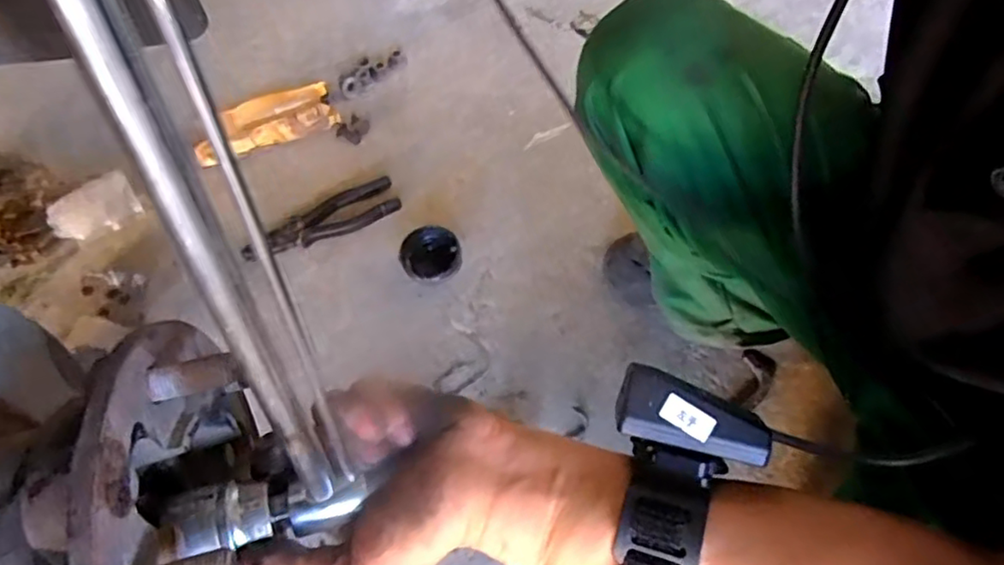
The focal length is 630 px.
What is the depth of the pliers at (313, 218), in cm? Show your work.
Opposite edges: (243, 258), (397, 197)
Actual size parallel to the image plane ≈ 20.8 cm
Size in the image = sqrt((397 - 243)^2 + (258 - 197)^2) = 166 px
Distance = focal length * actual size / size in the image = 630 * 20.8 / 166 = 78.9 cm
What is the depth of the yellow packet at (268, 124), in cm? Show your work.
Opposite edges: (195, 154), (337, 110)
Actual size parallel to the image plane ≈ 20.0 cm
Size in the image = sqrt((337 - 195)^2 + (154 - 110)^2) = 149 px
Distance = focal length * actual size / size in the image = 630 * 20.0 / 149 = 84.6 cm
